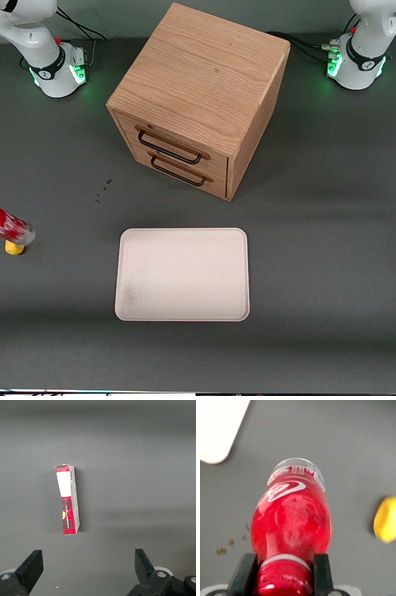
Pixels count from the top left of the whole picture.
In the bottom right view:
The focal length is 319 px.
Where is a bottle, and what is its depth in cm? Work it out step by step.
Location: (290, 517)
Edges: (252, 547), (328, 547)
Span in pixels = 328 - 252 = 76 px
Physical span ~ 4.2 cm
Depth = focal length * physical span / span in pixels = 319 * 4.2 / 76 = 17.6 cm
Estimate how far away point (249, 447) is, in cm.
59.4
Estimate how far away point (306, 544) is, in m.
0.16
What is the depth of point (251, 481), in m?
0.60
